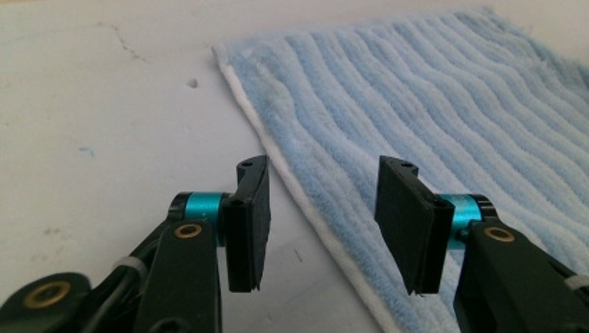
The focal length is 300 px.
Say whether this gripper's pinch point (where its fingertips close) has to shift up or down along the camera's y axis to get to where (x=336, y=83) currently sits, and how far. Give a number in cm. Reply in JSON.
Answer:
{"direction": "up", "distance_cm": 5.7}

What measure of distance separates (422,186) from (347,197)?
57 mm

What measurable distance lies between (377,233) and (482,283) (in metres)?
0.069

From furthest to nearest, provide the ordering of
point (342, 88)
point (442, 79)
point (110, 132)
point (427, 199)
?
point (442, 79), point (342, 88), point (110, 132), point (427, 199)

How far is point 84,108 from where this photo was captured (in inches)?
5.40

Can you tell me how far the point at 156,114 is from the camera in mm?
143

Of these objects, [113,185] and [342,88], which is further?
[342,88]

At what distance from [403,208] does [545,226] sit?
116 millimetres

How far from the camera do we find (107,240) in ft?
0.353

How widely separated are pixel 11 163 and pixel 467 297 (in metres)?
0.161

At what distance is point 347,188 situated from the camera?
140 mm

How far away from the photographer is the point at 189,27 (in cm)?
18.4

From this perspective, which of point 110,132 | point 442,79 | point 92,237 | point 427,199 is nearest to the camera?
point 427,199

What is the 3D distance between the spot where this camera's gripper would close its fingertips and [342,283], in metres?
0.038

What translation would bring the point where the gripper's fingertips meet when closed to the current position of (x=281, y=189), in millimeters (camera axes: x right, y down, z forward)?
(-15, 3, 19)

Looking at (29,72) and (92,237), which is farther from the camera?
(29,72)

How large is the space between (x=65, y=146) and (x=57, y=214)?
1.24 inches

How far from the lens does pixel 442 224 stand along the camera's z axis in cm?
7.1

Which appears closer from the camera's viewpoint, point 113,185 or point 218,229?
point 218,229

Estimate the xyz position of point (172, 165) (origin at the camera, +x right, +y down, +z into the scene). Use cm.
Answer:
(-5.2, 0.0, 12.9)

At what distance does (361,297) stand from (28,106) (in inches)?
6.42

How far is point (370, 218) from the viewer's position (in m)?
0.133

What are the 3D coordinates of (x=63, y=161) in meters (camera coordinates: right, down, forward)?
(-0.094, -0.002, 0.121)

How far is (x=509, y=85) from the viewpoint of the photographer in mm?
215

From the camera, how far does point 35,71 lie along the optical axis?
0.144m

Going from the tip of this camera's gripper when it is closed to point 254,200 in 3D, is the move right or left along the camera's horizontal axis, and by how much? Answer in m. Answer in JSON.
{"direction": "left", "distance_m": 0.019}

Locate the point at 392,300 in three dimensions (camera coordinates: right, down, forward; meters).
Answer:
(0.037, 0.051, 0.114)
